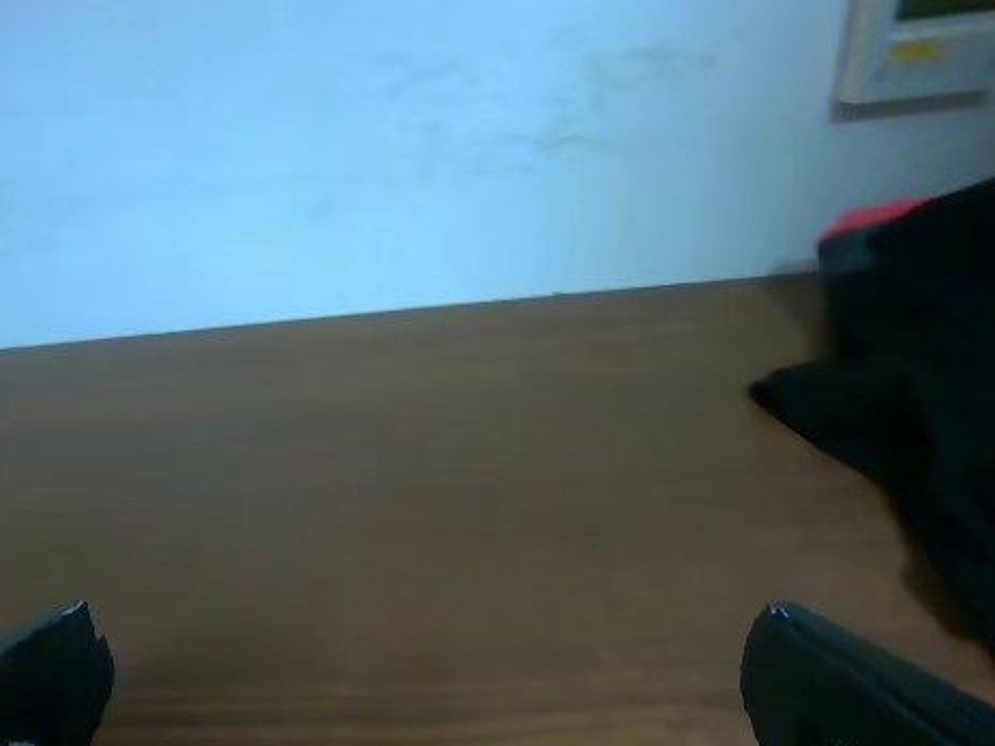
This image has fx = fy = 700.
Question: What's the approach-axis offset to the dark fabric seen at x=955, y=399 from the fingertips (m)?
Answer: Something like 0.239 m.

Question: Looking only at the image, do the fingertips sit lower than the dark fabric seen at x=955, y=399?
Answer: Yes.

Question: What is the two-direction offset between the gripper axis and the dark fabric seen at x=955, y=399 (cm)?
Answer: Go 26.4 cm to the right and 7.9 cm down.

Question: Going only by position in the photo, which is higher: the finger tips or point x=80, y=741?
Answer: In the photo, the finger tips appear higher than point x=80, y=741.

